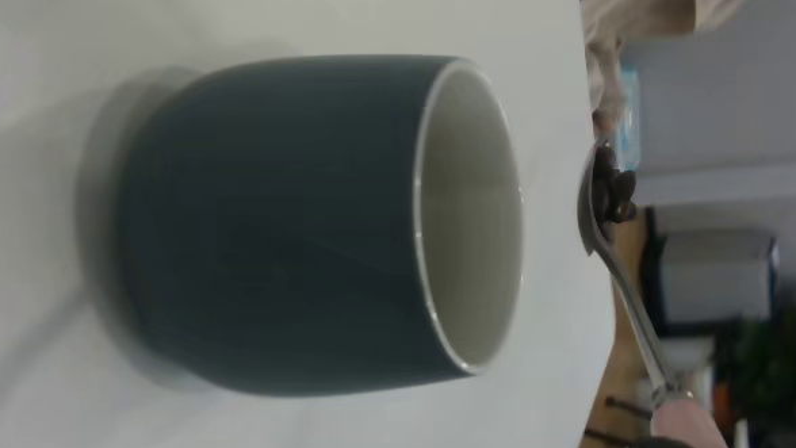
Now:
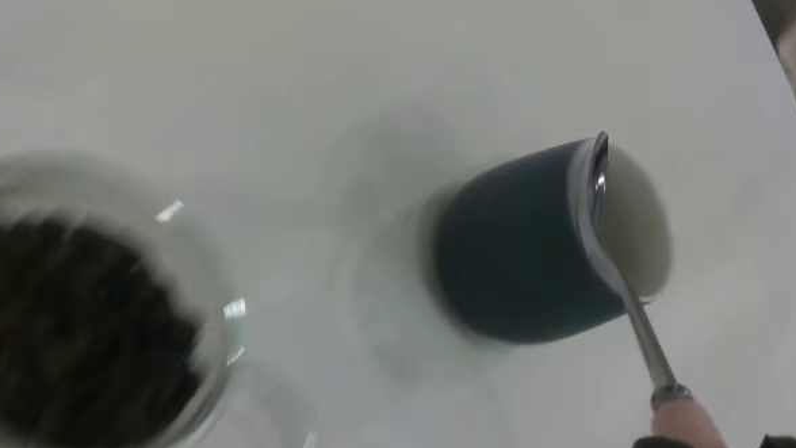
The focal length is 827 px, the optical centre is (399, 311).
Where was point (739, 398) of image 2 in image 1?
[488, 422]
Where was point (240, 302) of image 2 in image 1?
out of view
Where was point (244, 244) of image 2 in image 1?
out of view
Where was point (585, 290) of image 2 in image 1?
[410, 331]
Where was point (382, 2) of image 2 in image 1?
out of view
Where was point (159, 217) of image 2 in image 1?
out of view
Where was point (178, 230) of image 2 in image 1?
out of view
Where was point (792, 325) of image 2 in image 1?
[544, 331]
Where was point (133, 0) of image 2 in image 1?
out of view
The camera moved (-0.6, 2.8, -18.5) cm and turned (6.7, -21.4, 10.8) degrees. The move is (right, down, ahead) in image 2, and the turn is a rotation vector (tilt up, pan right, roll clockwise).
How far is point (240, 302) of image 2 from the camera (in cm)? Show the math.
Match in image 1: out of view, so can't triangulate
Depth by eye: about 34.7 cm
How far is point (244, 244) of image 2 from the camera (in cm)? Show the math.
Match in image 1: out of view, so can't triangulate
Depth by eye: about 35.6 cm
